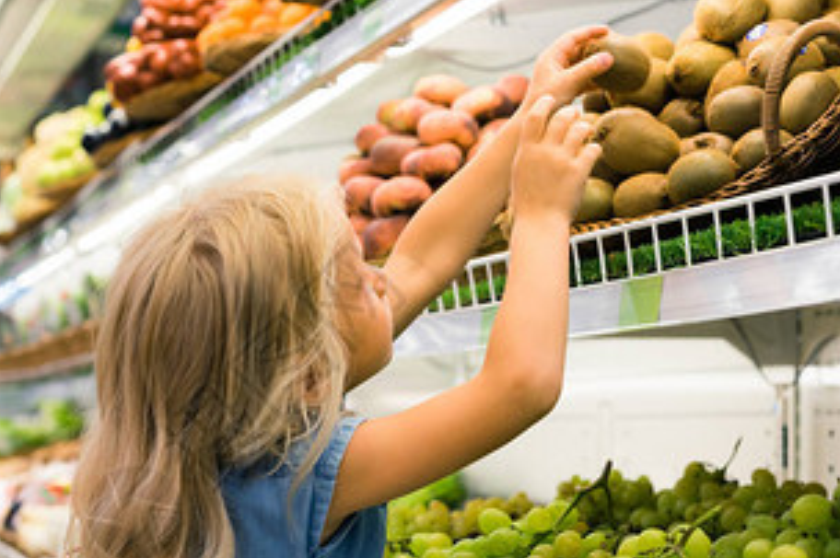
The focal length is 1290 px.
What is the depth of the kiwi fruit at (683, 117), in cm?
137.8
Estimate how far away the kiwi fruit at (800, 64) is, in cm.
124.6
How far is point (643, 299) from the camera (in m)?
1.223
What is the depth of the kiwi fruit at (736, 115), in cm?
128.2
